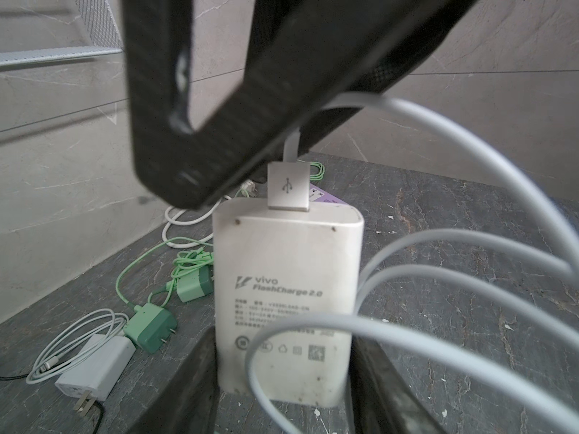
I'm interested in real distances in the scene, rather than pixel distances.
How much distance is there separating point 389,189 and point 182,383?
0.508 metres

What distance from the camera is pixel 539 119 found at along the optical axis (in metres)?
0.435

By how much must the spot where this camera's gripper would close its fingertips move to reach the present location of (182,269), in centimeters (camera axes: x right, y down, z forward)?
(-15.3, 2.4, 25.8)

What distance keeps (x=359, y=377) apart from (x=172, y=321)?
292 mm

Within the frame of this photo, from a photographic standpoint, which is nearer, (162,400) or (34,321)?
(162,400)

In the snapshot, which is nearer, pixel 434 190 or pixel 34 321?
pixel 34 321

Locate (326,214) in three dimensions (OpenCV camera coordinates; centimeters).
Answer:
(1.1, -0.1, 7.3)

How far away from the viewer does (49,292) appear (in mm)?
414

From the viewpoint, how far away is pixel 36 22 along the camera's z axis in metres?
0.320

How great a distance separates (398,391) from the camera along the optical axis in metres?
0.065

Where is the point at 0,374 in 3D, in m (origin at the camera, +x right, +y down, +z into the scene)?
(-0.349, 0.177, 0.298)

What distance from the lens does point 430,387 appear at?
238 mm

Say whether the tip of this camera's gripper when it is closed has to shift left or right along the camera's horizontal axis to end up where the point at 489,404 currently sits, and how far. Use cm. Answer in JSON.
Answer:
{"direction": "right", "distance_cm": 17.8}

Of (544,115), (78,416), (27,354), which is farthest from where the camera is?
(544,115)

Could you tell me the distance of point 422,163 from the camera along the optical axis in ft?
1.934

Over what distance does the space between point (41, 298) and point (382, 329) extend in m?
0.566

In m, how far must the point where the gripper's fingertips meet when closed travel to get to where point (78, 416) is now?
0.302

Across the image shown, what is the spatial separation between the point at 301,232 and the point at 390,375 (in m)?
0.045

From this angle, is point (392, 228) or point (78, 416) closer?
point (78, 416)

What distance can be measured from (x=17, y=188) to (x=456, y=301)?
623 mm

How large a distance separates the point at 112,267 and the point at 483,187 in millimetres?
697

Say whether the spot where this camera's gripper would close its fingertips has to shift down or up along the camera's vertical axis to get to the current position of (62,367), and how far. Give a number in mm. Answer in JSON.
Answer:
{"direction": "down", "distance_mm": 101}

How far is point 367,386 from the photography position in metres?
0.076

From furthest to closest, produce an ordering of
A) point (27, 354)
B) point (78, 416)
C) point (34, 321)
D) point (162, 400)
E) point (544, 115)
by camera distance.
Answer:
1. point (544, 115)
2. point (34, 321)
3. point (27, 354)
4. point (78, 416)
5. point (162, 400)

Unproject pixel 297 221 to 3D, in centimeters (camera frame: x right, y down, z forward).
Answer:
(0.2, 0.1, 6.8)

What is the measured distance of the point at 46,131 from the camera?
359mm

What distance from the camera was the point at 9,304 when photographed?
0.381 m
